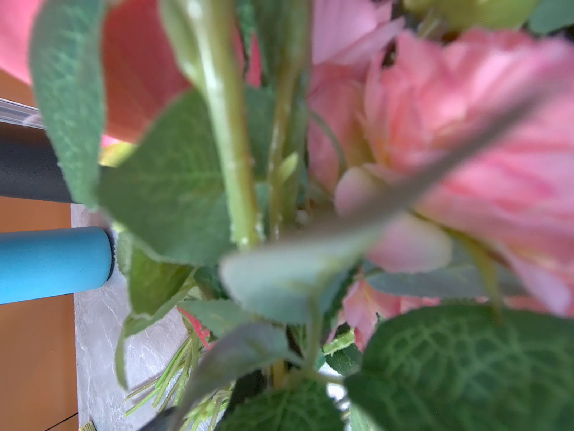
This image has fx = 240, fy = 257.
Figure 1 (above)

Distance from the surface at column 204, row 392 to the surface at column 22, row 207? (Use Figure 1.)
roughly 70.1 cm
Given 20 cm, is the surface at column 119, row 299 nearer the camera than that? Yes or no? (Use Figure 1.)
No.
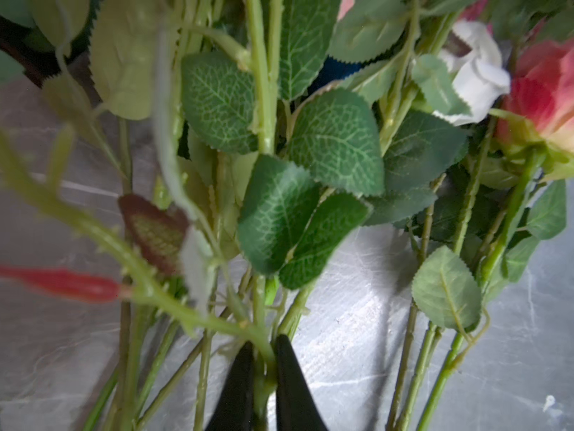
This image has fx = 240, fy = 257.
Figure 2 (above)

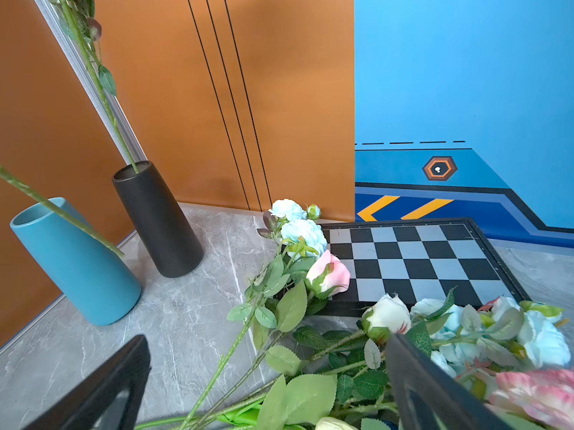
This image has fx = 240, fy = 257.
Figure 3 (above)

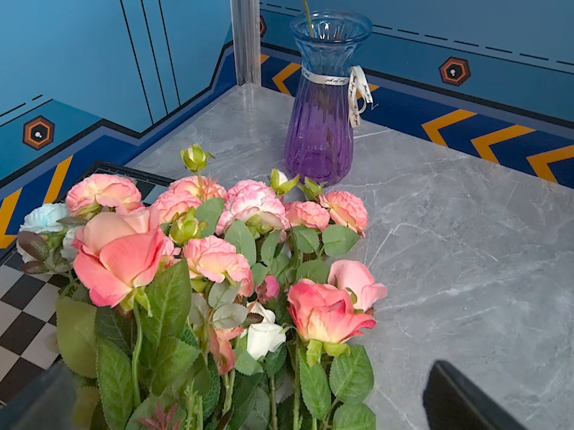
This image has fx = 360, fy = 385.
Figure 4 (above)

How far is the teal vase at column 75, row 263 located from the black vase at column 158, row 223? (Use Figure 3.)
roughly 12.9 cm
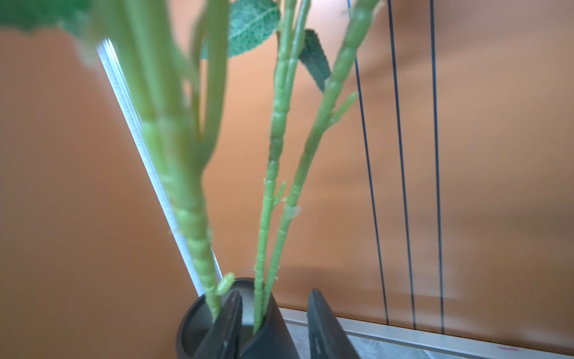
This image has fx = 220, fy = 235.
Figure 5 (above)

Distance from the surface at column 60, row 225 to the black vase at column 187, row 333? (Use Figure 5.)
Just about 24.8 cm.
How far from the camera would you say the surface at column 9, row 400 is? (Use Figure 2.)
It's 12.0 cm away.
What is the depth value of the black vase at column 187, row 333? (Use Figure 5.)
Maybe 15.1 cm.
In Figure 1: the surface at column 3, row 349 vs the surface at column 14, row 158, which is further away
The surface at column 3, row 349 is the farther one.
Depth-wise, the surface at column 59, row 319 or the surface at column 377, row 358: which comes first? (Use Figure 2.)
The surface at column 59, row 319 is nearer.
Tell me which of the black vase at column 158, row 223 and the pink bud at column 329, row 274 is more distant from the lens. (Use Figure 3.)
Probably the black vase.
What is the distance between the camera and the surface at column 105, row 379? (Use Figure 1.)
It's 39.6 cm away.
